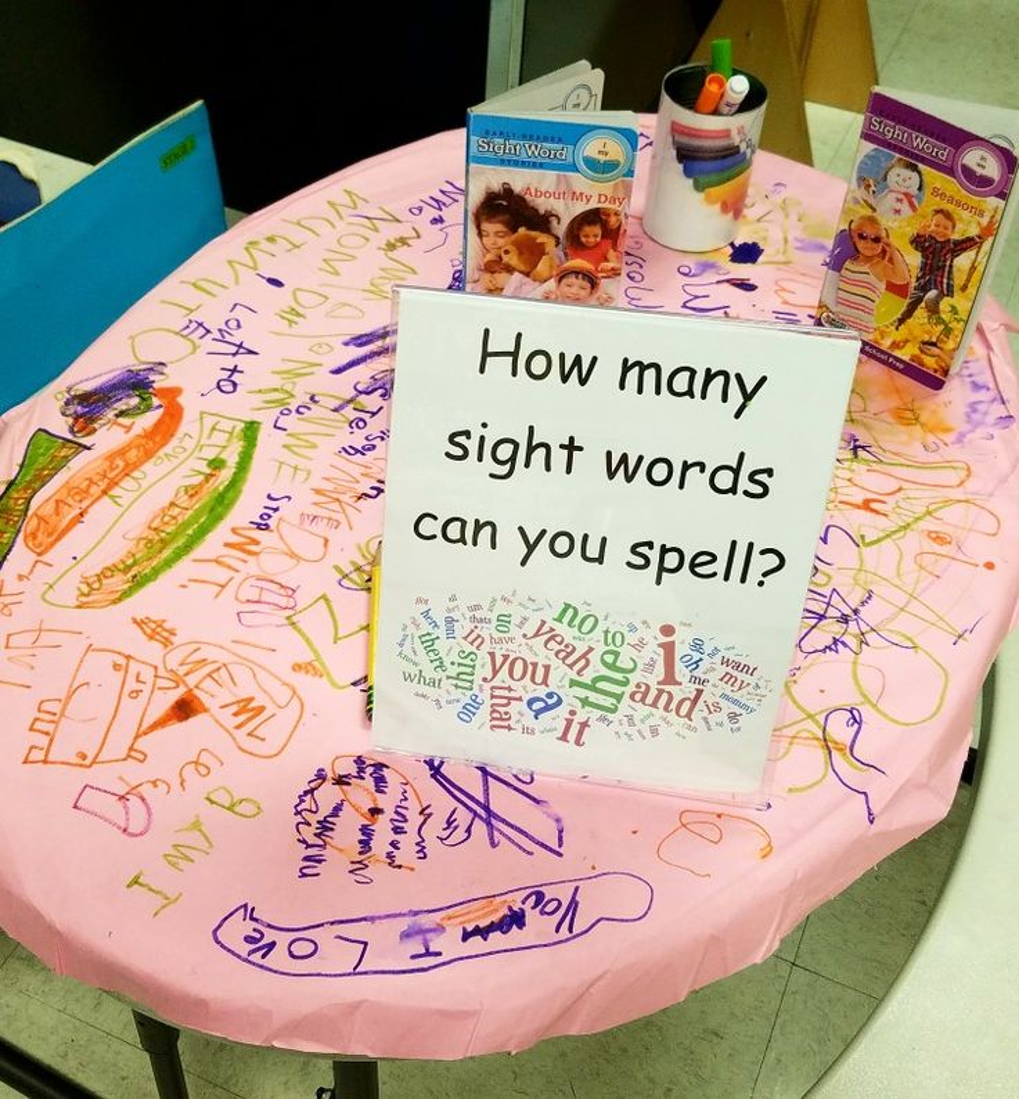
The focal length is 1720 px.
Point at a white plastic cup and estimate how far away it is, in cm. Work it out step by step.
Position in the image: (701, 164)
Edges: (686, 251), (709, 68)
Size in the image = √((709 - 686)² + (251 - 68)²) = 184 px
Physical size ≈ 12.8 cm
Distance = focal length × physical size / size in the image = 1720 × 12.8 / 184 = 119.7 cm
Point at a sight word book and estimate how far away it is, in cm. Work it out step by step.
Position in the image: (547, 191)
Edges: (536, 296), (561, 69)
Size in the image = √((561 - 536)² + (296 - 69)²) = 228 px
Physical size ≈ 14.5 cm
Distance = focal length × physical size / size in the image = 1720 × 14.5 / 228 = 109.4 cm
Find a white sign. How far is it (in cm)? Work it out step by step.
Position in the image: (597, 534)
Edges: (526, 767), (668, 319)
Size in the image = √((668 - 526)² + (767 - 319)²) = 470 px
Physical size ≈ 23.4 cm
Distance = focal length × physical size / size in the image = 1720 × 23.4 / 470 = 85.6 cm
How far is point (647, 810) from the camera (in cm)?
88.9
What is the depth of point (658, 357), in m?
0.82
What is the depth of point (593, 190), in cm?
108.3
